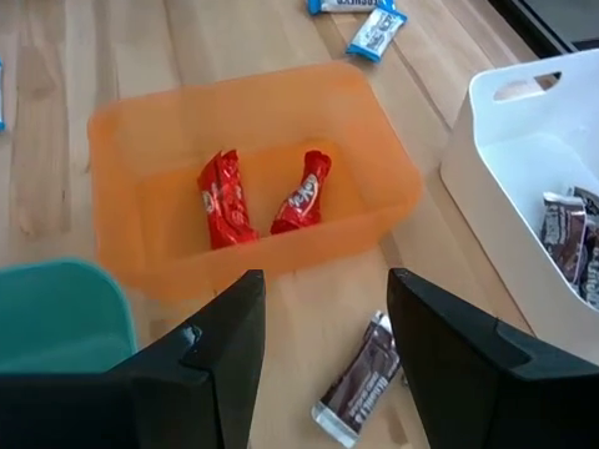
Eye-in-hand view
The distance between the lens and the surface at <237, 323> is 7.3 cm.
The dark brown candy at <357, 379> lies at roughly 23.2 cm from the camera.
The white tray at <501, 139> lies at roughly 33.4 cm from the camera.
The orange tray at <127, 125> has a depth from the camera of 26.9 cm.
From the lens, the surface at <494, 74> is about 26.9 cm away.
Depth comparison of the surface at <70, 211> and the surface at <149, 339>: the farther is the surface at <70, 211>.
